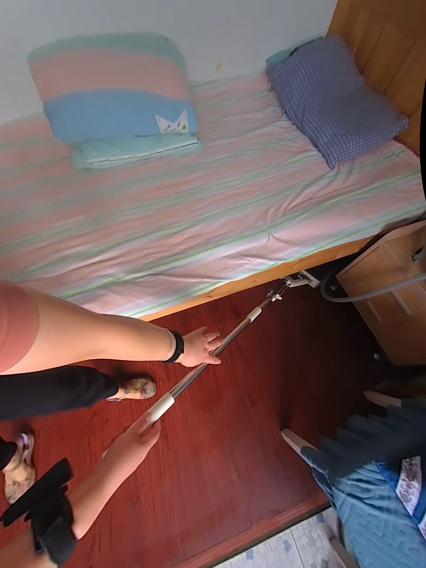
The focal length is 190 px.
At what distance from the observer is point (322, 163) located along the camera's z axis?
97.2 centimetres

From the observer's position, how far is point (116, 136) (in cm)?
87.9

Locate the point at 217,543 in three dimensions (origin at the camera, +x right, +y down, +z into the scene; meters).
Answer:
(0.019, 1.007, 0.753)

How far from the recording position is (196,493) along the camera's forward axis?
0.815 meters

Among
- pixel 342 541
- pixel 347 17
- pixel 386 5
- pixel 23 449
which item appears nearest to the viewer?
pixel 342 541

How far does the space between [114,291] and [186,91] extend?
1119mm

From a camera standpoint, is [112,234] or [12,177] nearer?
[112,234]

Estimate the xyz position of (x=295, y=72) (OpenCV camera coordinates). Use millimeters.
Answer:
(459, -1171, 1077)

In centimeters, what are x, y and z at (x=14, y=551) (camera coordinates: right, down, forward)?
(-21.7, 29.3, 21.2)

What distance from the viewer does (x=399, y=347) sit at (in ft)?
2.808

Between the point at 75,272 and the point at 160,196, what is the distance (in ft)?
1.590

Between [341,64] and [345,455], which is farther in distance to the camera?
[341,64]

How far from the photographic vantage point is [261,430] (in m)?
0.897

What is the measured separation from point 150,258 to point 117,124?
0.626m

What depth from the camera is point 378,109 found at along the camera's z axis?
36.92 inches

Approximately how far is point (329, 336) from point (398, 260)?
58.4 cm

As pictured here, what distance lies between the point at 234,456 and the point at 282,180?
4.250 feet

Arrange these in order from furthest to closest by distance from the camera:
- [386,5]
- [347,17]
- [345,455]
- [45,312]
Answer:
1. [347,17]
2. [386,5]
3. [345,455]
4. [45,312]

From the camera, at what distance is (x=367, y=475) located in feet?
1.576

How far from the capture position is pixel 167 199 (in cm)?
89.0

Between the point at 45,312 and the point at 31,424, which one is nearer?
the point at 45,312

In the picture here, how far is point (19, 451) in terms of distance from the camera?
820 millimetres

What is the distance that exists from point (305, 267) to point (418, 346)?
0.535m
